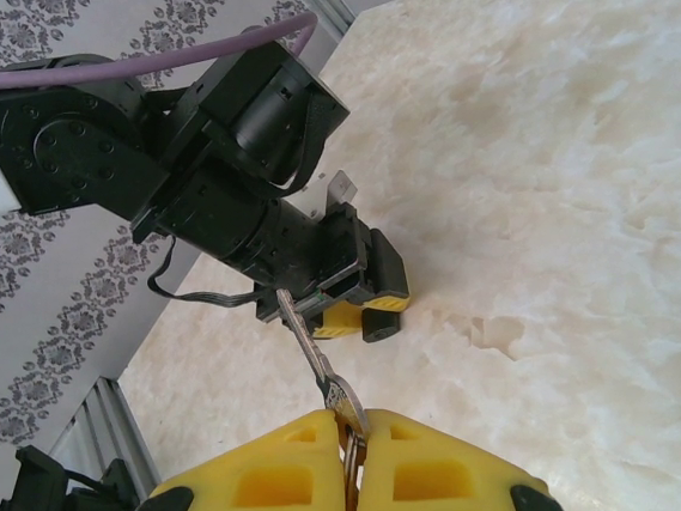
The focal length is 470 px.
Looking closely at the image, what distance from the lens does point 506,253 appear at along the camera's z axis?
343 millimetres

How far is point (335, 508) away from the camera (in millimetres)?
60

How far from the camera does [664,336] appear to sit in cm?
24.7

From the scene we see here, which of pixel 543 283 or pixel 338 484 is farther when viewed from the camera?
pixel 543 283

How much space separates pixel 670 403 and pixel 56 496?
0.486 metres

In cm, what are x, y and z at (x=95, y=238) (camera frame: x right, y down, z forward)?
(-36.7, -2.5, 69.9)

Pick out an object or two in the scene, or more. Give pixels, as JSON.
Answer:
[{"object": "silver key", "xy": [311, 347]}]

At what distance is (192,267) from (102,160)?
1.680 feet

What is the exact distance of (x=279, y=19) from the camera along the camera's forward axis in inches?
31.41

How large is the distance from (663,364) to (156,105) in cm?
30.6

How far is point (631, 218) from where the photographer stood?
29.3 centimetres

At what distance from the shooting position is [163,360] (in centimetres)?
61.9

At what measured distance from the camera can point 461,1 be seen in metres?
0.579

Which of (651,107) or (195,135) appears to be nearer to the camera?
(195,135)

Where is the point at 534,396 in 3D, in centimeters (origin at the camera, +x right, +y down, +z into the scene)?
(11.4, 8.3, 27.6)

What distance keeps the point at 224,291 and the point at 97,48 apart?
0.392 m

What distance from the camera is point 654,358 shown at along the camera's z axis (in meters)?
0.245

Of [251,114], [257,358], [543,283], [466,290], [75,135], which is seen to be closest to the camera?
[75,135]
